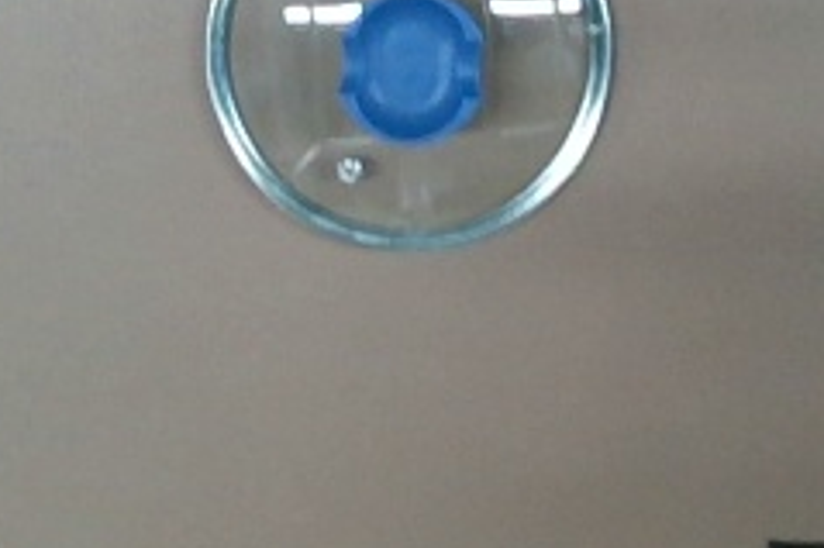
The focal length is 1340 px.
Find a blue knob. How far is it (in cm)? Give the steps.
Location: (412, 84)
Edge pixels: (343, 65), (480, 65)
Span in the image = 480 - 343 = 137 px
True span ≈ 5.3 cm
Distance from the camera = focal length × true span / span in the image = 1340 × 5.3 / 137 = 51.8 cm
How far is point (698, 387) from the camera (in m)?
0.605
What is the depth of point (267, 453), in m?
0.602
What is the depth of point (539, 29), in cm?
57.7
